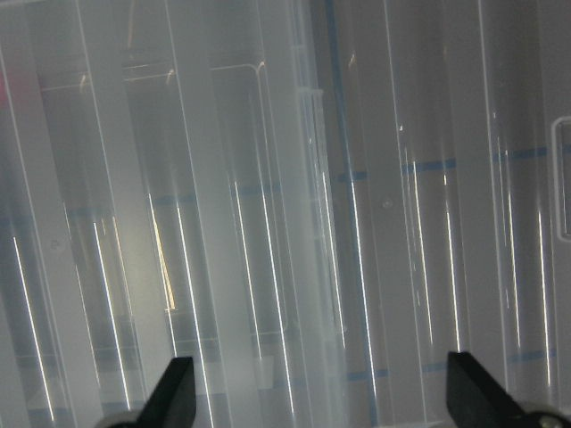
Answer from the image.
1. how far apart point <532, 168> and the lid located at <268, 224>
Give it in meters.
0.305 metres
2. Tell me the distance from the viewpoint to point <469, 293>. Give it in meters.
0.485 metres
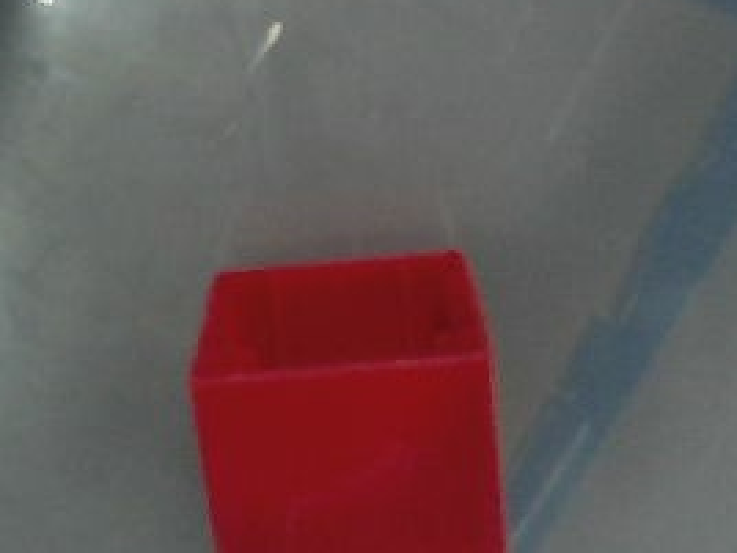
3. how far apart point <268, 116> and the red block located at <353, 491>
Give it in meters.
0.049 metres
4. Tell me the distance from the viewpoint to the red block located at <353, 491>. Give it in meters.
0.133 metres
